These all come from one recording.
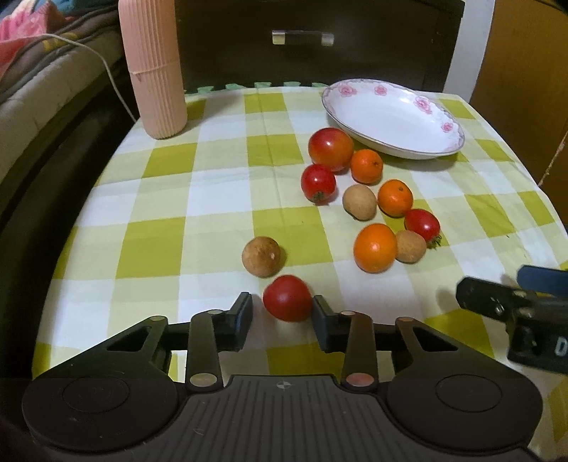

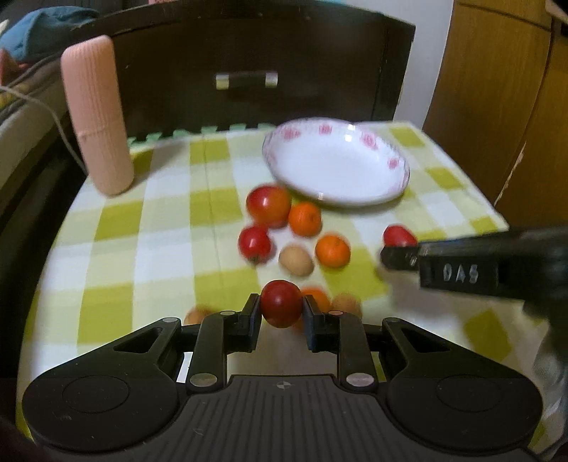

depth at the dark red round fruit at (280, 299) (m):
0.144
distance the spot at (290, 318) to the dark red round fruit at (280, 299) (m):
0.013
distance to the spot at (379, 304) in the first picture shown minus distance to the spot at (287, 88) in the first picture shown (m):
-0.187
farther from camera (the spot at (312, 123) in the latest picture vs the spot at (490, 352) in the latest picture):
spot at (312, 123) in the latest picture
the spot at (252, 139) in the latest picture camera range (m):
0.375
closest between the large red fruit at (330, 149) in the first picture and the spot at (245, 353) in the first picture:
spot at (245, 353) in the first picture
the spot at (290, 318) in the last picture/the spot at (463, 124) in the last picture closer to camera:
spot at (290, 318) in the last picture
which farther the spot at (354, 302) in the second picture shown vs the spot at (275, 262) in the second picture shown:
spot at (275, 262) in the second picture shown
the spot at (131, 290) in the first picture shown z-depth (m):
0.169
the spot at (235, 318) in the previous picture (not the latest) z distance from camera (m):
0.110
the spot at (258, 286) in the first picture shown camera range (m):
0.179
